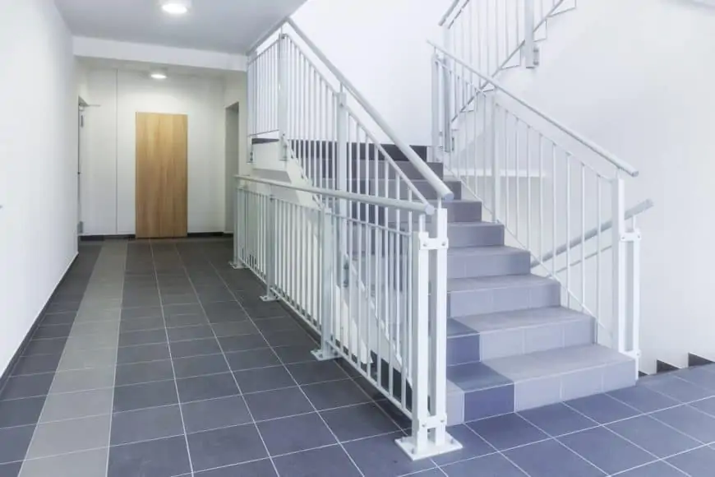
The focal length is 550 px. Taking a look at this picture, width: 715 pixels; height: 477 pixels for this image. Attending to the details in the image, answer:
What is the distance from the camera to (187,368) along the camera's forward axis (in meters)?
2.86

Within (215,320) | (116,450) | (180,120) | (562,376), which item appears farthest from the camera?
(180,120)

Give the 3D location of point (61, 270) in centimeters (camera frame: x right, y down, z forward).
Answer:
(-258, 28, 479)

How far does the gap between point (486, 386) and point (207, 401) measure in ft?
4.03

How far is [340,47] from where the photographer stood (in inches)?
222

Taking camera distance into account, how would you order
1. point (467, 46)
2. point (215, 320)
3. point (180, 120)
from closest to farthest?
1. point (215, 320)
2. point (467, 46)
3. point (180, 120)

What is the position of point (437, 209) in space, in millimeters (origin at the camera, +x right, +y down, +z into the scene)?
(295, -107, 2021)

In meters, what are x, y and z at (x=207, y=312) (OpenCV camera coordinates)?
(-1.08, 0.54, 3.96)

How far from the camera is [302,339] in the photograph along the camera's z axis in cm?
339

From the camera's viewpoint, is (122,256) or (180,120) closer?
(122,256)

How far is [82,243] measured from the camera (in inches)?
291

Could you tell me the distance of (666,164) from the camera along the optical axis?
338cm

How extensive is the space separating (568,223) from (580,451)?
1344 millimetres

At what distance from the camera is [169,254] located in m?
6.57

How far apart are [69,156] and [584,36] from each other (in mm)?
4534

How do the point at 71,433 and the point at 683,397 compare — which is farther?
the point at 683,397

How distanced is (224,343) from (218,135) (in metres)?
5.54

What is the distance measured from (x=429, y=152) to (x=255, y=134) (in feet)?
5.72

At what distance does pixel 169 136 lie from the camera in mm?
7961

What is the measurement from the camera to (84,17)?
4512 mm

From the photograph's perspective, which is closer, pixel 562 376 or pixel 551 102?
pixel 562 376

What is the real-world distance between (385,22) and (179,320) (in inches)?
149

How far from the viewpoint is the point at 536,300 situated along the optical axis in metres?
3.19
